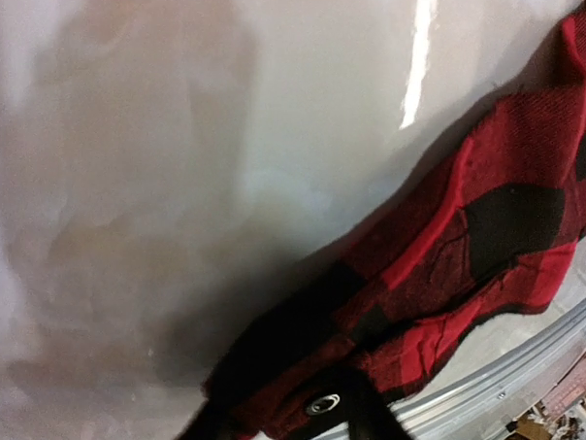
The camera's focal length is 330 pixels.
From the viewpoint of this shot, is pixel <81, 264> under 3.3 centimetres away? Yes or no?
No
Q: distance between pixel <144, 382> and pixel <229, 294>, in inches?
1.7
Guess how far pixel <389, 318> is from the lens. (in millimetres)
85
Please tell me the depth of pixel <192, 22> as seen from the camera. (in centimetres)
4.6
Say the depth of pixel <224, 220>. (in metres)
0.067
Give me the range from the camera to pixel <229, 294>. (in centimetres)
7.7
